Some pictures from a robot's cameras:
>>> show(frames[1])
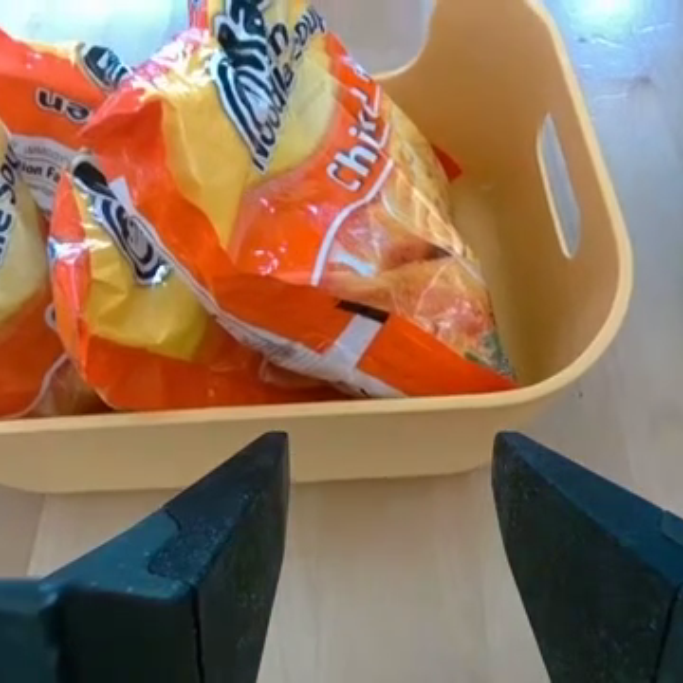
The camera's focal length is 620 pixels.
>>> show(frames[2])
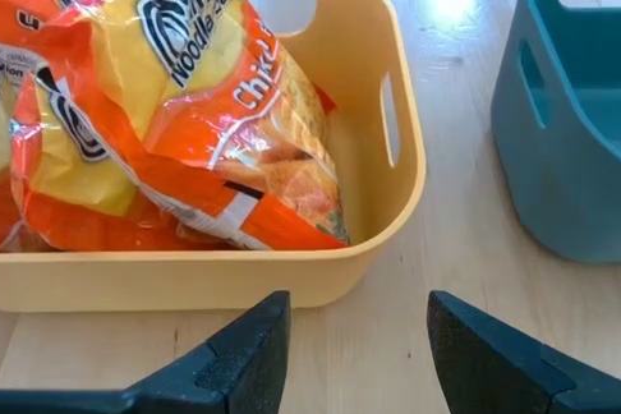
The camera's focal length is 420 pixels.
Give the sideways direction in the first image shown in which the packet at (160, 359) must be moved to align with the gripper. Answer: Right
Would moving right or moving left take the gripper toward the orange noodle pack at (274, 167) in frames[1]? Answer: Left
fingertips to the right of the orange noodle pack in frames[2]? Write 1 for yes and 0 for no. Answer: 1
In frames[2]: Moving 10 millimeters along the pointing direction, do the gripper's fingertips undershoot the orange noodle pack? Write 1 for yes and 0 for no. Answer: 1
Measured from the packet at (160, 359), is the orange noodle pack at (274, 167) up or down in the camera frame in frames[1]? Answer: Up
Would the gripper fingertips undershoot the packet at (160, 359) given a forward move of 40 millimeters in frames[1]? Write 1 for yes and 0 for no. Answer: 0
